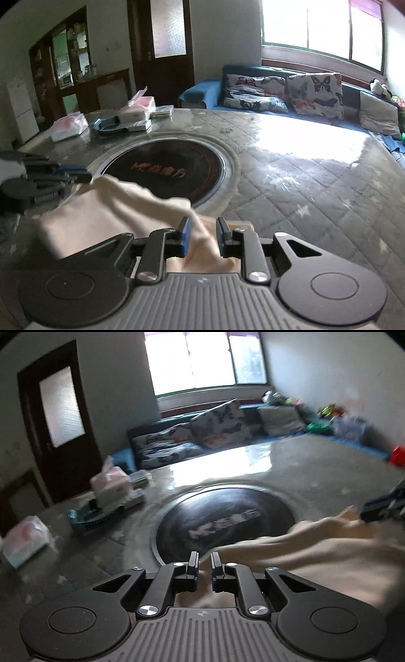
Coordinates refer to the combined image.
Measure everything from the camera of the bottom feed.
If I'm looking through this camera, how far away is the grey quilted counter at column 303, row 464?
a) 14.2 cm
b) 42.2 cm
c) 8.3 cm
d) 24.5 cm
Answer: b)
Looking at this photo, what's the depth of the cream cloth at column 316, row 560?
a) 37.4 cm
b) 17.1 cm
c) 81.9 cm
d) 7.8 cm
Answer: b)
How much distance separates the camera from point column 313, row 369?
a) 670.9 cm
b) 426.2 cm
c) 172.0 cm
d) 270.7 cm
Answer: c)
